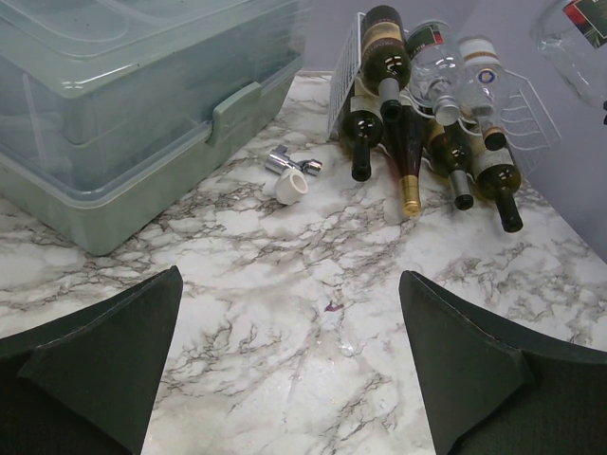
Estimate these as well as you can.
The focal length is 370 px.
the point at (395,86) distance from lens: 52 cm
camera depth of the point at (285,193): 49 cm
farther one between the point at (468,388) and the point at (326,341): the point at (326,341)
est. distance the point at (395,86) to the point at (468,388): 50 cm
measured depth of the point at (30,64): 25 cm
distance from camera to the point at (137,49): 30 cm
